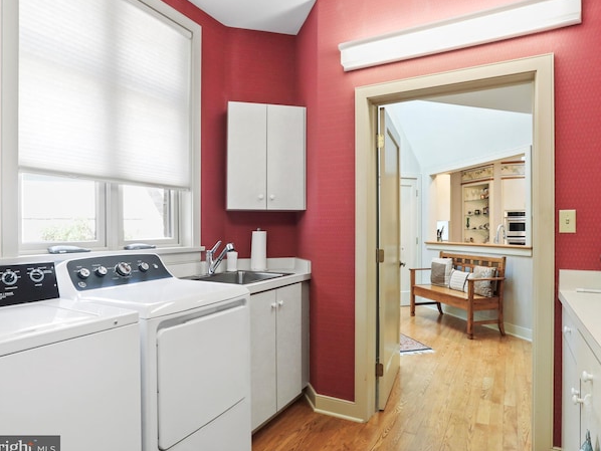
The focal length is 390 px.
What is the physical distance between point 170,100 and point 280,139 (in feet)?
2.48

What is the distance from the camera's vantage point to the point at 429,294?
498 cm

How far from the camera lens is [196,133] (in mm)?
2616

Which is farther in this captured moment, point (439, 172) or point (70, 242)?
point (439, 172)

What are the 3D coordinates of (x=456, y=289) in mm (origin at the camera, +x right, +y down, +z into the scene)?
(1930, 792, 4751)

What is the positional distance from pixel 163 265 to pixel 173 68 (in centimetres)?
129

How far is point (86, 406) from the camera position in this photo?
1.16 meters

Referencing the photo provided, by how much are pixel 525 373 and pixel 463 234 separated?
17.3 ft

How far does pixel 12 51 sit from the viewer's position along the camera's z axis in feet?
5.50

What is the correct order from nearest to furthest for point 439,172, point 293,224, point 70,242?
point 70,242
point 293,224
point 439,172

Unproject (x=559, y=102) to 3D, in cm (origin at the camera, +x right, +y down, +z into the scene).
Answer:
(127, -60, 186)

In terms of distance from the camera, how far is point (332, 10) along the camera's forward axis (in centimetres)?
247

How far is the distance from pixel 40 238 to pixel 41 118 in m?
0.59

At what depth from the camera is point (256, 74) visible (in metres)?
2.95

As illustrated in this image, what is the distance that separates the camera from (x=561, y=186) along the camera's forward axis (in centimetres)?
187

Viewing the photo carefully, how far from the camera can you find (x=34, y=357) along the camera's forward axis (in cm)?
104

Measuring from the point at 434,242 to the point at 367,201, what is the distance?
3.95 metres

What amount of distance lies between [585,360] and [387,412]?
1561 millimetres

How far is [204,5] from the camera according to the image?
261 centimetres

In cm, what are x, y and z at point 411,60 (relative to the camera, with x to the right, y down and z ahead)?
(65, -96, 222)

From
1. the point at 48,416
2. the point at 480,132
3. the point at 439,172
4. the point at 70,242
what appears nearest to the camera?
the point at 48,416

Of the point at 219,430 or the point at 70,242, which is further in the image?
the point at 70,242

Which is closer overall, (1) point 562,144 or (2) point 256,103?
(1) point 562,144
